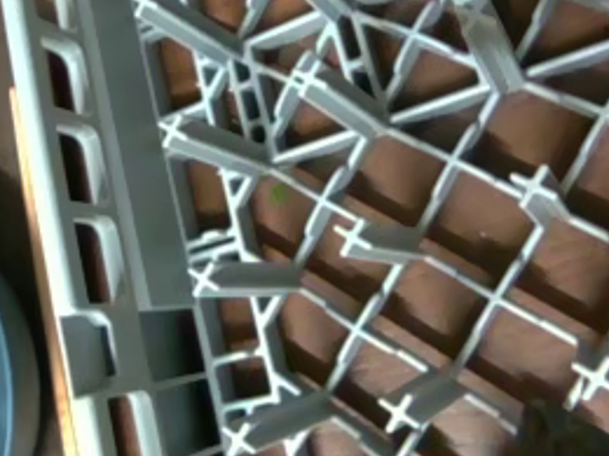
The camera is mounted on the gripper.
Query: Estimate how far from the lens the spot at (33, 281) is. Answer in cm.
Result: It's about 39.0cm away.
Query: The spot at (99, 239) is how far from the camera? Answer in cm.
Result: Estimated at 29.8cm.
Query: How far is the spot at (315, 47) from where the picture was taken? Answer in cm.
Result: About 33.1cm from the camera.
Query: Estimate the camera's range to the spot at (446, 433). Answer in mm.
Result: Depth: 314mm.
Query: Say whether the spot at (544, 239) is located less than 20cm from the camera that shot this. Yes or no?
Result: No
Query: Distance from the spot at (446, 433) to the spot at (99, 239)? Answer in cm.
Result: Roughly 15.6cm.
